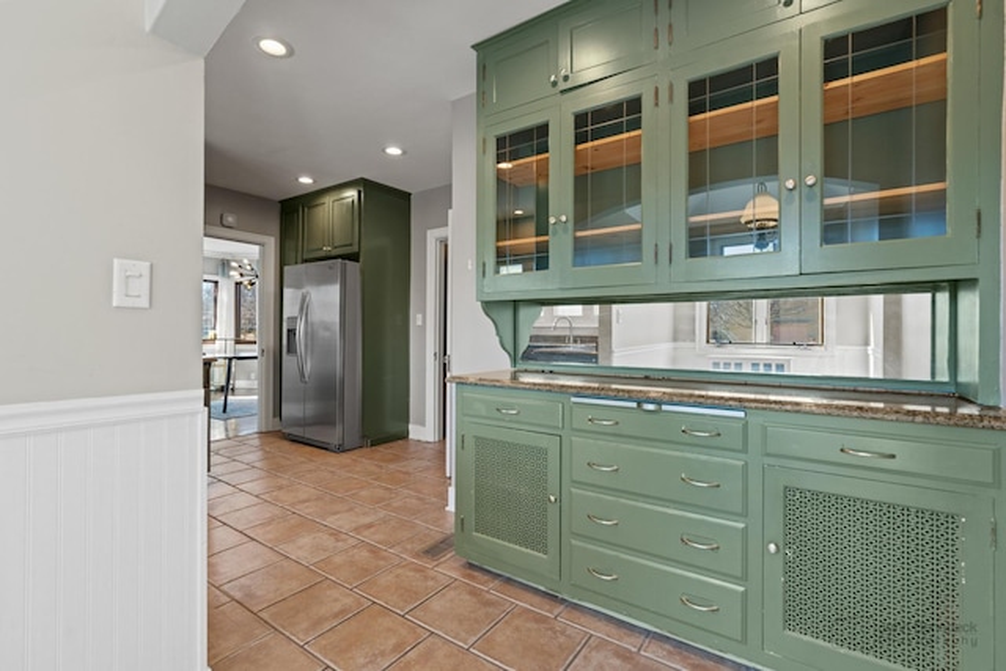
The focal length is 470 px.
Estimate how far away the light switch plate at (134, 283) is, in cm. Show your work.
Edges: (131, 259), (131, 308)
Real size ≈ 13.3 cm
Apparent size = 308 − 259 = 49 px
Depth = focal length × real size ÷ apparent size = 470 × 13.3 ÷ 49 = 127.6 cm
